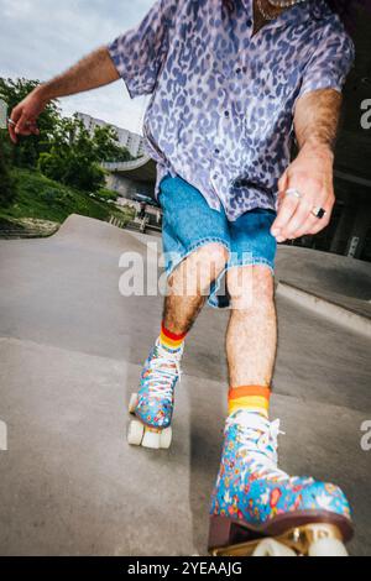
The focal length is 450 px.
Input: Estimate the camera's range to the denim shorts seen at x=212, y=229.
Output: 115.2 cm.
